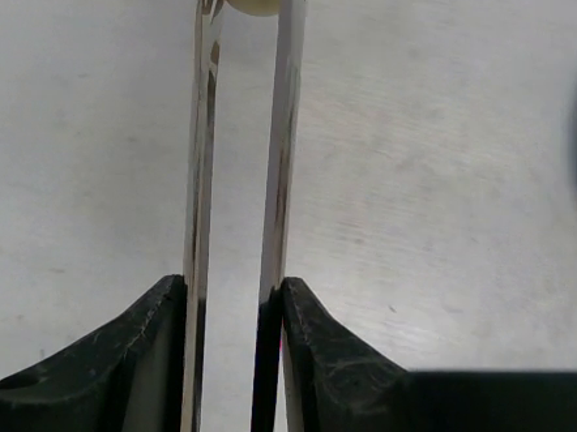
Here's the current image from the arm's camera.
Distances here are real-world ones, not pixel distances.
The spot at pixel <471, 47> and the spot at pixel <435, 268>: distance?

About 5.1 in.

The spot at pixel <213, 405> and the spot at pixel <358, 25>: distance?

About 9.8 in.

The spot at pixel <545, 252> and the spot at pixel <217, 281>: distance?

About 7.8 in.

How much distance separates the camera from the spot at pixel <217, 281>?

About 12.4 in.

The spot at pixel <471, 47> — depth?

About 11.9 in.

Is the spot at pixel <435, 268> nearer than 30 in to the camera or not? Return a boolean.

True

